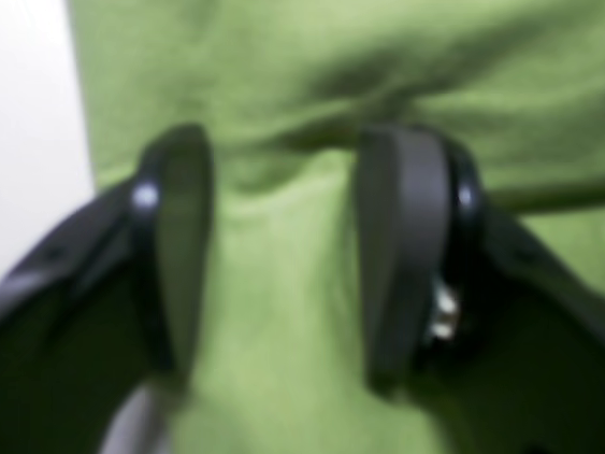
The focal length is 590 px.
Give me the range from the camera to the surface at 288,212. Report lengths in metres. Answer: 0.112
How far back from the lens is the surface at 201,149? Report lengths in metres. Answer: 0.104
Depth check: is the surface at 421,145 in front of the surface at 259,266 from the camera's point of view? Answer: yes
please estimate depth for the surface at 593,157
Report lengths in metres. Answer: 0.117
